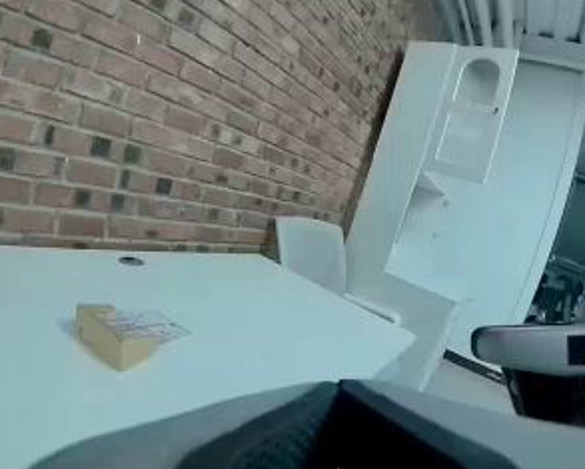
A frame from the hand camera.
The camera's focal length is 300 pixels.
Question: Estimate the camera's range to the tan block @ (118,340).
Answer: 33.0 centimetres or so.

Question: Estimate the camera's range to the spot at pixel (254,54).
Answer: 81.7 centimetres or so.

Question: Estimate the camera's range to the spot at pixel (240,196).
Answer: 97.3 centimetres or so.

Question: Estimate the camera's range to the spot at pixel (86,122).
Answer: 57.6 centimetres or so.

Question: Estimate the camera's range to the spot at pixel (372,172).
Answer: 140.6 centimetres or so.

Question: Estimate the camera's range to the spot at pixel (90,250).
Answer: 64.9 centimetres or so.

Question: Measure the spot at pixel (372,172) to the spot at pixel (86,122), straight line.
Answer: Straight line: 117.3 centimetres.

